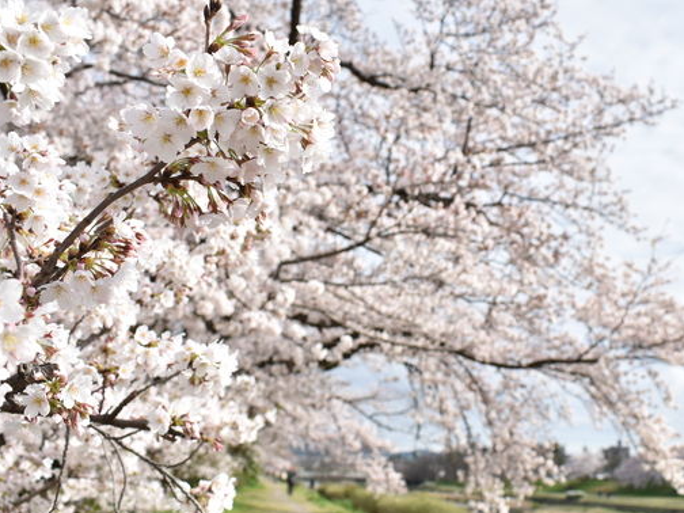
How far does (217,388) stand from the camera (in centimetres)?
269

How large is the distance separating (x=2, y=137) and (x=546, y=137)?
8.31 metres

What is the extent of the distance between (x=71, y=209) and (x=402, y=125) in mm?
6667

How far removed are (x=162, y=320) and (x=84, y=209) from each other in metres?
4.24

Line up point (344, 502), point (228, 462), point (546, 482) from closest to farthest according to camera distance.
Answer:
point (546, 482)
point (228, 462)
point (344, 502)

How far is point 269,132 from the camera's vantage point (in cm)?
171

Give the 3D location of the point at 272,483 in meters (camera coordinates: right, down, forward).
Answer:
(-4.97, 16.46, 46.03)

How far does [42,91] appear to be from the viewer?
1.79 m

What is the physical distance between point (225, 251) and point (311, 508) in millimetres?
23685

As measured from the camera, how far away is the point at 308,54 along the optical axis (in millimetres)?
1680

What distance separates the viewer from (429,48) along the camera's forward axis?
9.03 meters

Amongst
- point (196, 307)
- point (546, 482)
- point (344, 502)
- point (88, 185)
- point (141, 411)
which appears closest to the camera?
point (88, 185)

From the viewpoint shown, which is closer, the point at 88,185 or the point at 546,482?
the point at 88,185

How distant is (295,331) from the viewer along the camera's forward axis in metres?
7.59

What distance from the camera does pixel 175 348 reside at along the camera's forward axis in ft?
9.89

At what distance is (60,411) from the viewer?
2056mm

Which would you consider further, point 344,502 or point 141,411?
point 344,502

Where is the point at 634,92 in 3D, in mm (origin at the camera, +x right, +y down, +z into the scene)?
(4387, -2453, 9064)

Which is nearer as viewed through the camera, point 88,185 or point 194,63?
point 194,63

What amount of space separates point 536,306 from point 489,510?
4.15 meters

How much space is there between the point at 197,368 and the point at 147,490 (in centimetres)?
586

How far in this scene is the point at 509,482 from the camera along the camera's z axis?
452 inches

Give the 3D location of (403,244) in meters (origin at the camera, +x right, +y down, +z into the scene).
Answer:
(0.77, -0.14, 7.72)
